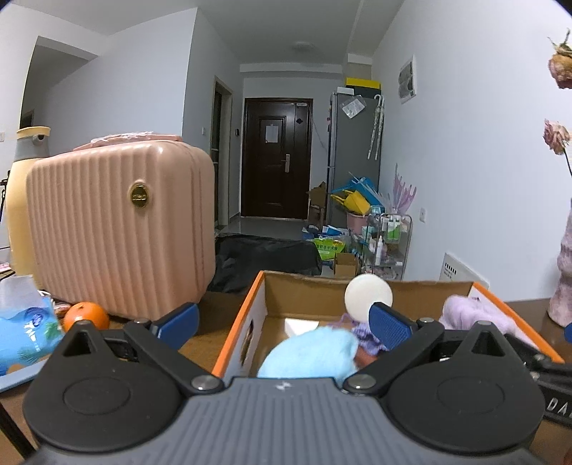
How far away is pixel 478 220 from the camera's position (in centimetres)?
97.5

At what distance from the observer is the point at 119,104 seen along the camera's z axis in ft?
7.427

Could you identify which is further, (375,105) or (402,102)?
(375,105)

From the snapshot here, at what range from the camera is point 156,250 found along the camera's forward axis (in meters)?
0.279

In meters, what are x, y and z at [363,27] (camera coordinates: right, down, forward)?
(0.871, -2.332, 2.161)

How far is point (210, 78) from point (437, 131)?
104.80 inches

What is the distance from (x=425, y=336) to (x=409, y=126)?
218.6cm

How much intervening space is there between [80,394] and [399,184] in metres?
2.342

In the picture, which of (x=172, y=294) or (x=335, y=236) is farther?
(x=335, y=236)

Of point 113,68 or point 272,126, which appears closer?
point 113,68

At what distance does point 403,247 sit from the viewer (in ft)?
6.156

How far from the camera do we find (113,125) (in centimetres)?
232.8

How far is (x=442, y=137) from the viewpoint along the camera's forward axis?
1298mm

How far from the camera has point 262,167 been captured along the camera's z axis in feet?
15.081

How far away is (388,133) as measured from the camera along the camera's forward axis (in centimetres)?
241.5

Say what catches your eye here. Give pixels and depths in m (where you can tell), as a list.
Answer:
- pink suitcase (118, 229): 0.275 m
- orange (86, 316)

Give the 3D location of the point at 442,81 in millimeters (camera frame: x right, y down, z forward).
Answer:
(944, -943, 1183)

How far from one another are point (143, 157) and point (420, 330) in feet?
0.949
